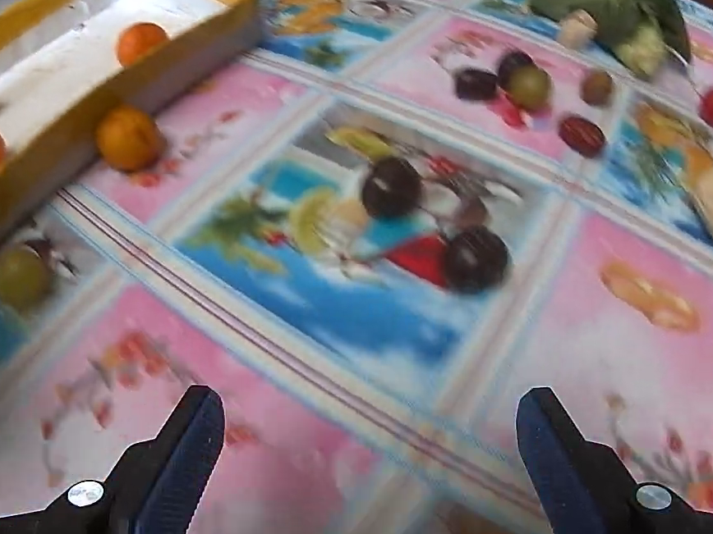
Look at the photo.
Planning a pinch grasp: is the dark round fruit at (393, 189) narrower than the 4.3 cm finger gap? yes
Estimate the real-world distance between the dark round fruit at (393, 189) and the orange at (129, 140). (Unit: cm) 13.2 cm
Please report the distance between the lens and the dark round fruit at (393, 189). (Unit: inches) 8.3 in
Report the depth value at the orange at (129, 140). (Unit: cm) 22.4 cm
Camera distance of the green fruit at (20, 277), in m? 0.176 m
